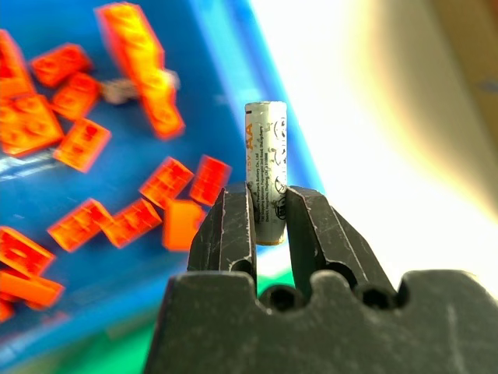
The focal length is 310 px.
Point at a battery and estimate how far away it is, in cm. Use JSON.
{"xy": [265, 116], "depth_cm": 9.9}
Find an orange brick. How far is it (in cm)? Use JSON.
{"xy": [80, 148], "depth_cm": 20.0}
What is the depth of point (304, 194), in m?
0.093
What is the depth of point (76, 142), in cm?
19.9
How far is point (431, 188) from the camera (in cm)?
26.7
